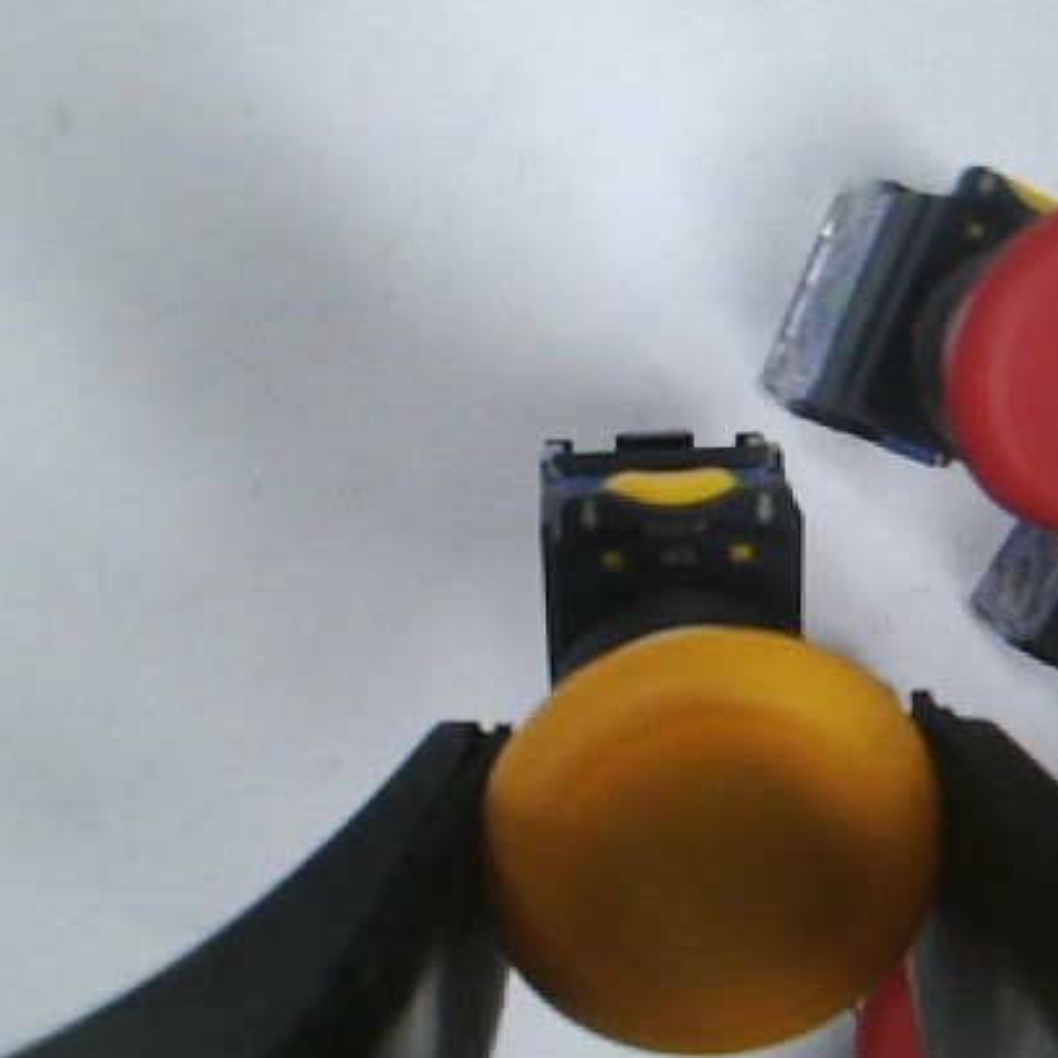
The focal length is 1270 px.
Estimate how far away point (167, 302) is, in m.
0.185
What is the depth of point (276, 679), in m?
0.201
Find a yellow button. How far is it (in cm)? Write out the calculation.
Position in the image: (710, 817)
Endpoints: (487, 839), (937, 839)
Apparent span = 937 - 487 = 450 px
Real span ≈ 3.8 cm
Depth = focal length · real span / apparent span = 1270 · 3.8 / 450 = 10.7 cm
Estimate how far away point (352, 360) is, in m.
0.193
